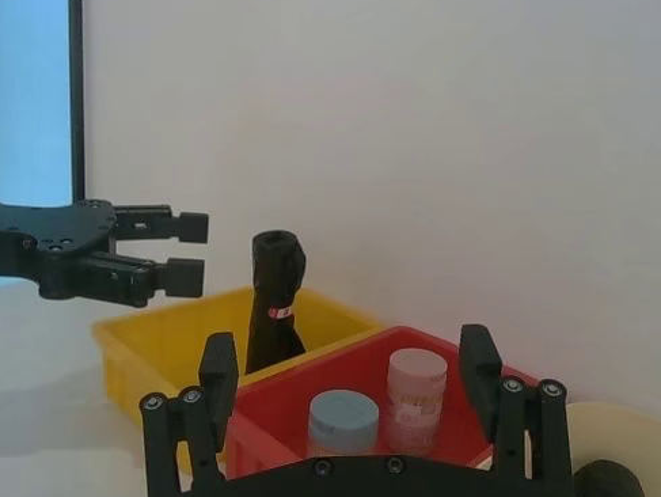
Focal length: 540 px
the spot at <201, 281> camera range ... 0.26 m
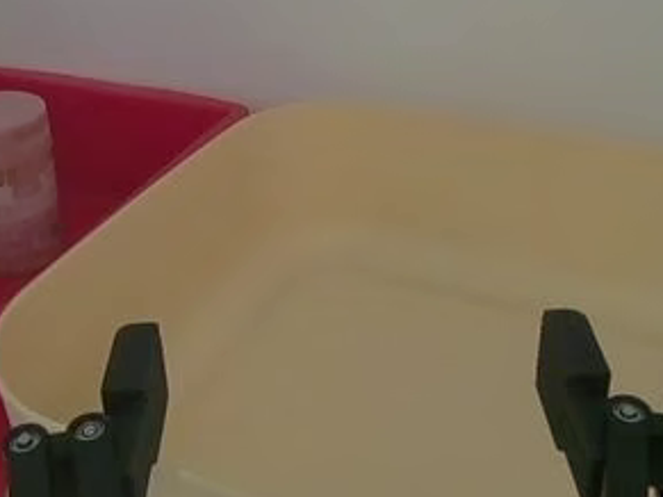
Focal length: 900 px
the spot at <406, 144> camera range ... 0.44 m
